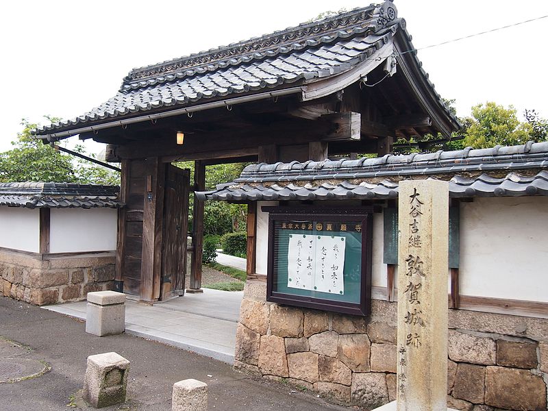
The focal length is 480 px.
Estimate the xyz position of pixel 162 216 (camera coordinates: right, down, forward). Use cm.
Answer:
(-253, 24, 1092)

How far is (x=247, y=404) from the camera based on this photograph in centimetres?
546

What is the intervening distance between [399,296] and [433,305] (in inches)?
12.3

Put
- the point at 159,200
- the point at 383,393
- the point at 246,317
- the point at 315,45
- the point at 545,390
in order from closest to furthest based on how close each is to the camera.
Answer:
the point at 545,390 < the point at 383,393 < the point at 246,317 < the point at 315,45 < the point at 159,200

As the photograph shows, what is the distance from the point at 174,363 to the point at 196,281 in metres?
6.08

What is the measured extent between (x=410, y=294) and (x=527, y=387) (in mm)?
1683

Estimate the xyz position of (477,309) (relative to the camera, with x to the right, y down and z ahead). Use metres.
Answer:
(1.99, 1.02, 4.72)

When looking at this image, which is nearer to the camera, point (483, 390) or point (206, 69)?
point (483, 390)

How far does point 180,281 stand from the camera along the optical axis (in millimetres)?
11859

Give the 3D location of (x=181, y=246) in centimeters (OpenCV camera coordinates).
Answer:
(-226, 100, 1178)

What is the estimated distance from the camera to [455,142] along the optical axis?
17.1 metres

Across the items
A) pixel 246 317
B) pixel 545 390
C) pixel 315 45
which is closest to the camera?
pixel 545 390

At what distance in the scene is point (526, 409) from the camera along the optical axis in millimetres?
4379

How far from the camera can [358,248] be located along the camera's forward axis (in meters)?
5.48

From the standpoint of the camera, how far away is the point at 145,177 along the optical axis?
435 inches

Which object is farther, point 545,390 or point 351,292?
point 351,292

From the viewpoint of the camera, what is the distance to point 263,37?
35.2 feet

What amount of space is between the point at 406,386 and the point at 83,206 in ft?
28.4

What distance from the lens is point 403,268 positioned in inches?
151

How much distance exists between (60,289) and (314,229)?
7397 mm

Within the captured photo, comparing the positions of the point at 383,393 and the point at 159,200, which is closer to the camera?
the point at 383,393

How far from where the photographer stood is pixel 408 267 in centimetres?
379

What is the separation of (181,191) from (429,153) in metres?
7.44
